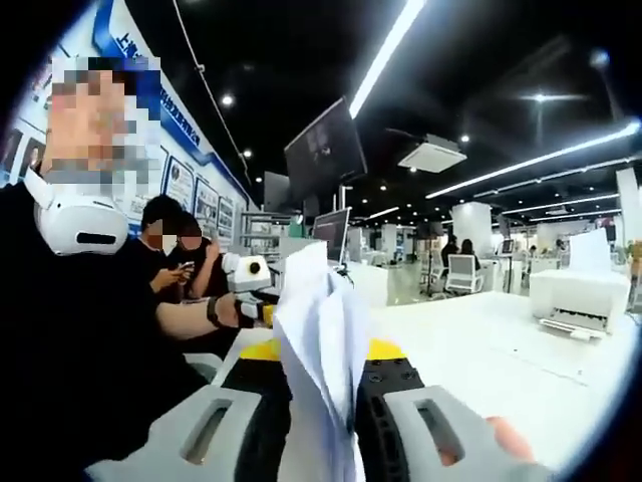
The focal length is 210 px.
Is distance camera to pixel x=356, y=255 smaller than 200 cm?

No

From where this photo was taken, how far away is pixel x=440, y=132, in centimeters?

256.2 cm

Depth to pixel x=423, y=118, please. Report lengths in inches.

93.3 in

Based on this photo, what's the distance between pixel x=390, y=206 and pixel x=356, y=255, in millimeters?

2002 mm

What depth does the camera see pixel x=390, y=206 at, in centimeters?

503.0 cm

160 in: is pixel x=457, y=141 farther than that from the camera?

No

